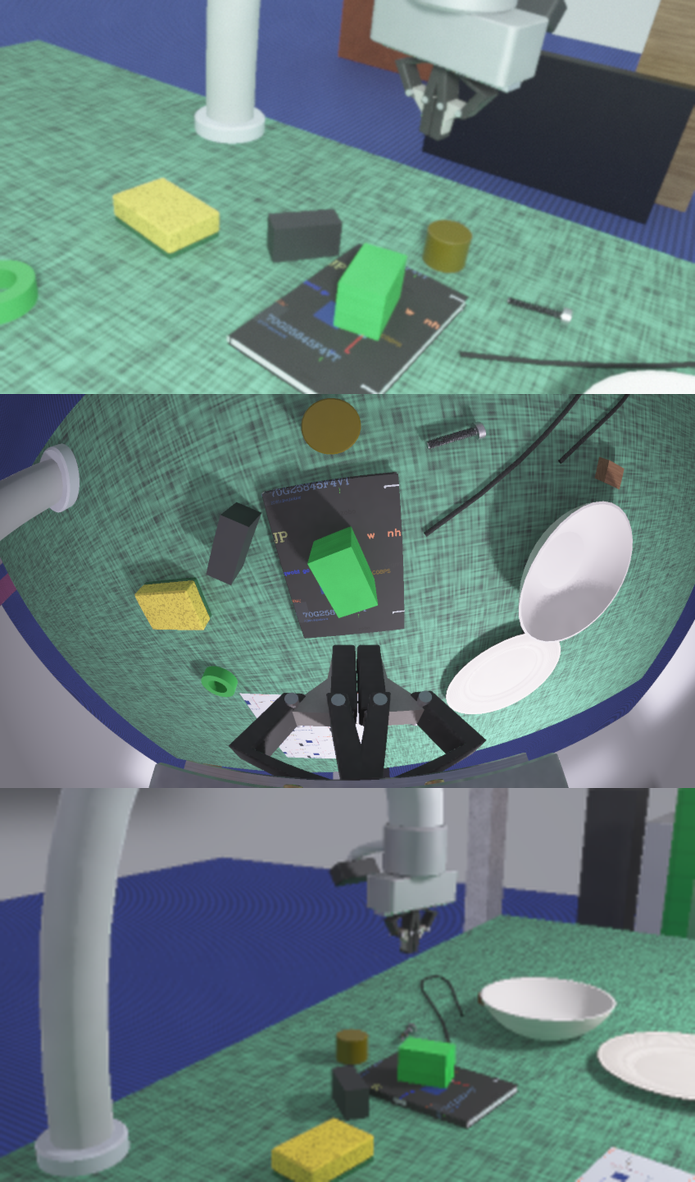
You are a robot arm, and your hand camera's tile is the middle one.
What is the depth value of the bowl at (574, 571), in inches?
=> Somewhere near 10.1 inches.
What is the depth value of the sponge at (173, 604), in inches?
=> Somewhere near 10.2 inches.
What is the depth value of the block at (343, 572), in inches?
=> Somewhere near 8.2 inches.
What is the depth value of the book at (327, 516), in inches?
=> Somewhere near 8.9 inches.
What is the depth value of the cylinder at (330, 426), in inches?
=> Somewhere near 6.4 inches.
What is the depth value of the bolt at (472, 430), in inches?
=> Somewhere near 6.9 inches.
